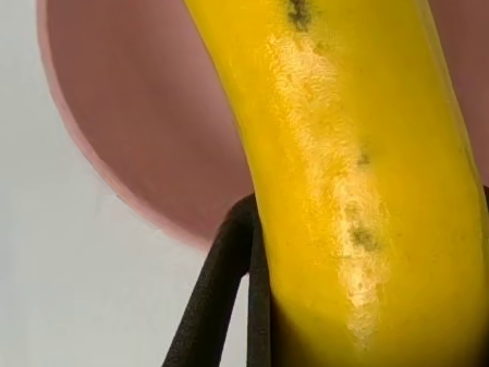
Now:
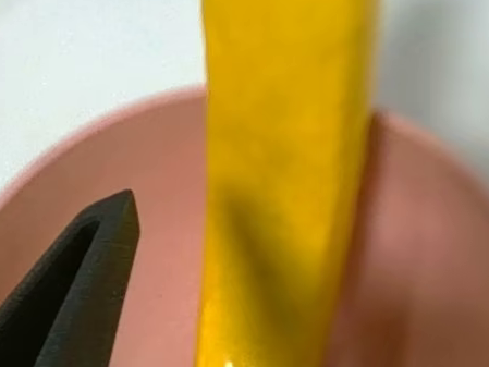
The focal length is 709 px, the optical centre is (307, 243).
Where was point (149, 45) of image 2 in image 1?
out of view
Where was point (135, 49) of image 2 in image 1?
out of view
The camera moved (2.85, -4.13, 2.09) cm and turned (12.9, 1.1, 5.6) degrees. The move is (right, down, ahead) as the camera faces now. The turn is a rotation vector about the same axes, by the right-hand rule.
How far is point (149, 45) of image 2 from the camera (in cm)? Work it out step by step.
In image 1: out of view, so can't triangulate
Depth by eye ≈ 29.6 cm
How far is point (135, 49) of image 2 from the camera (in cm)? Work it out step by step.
In image 1: out of view, so can't triangulate
Depth by eye ≈ 29.5 cm
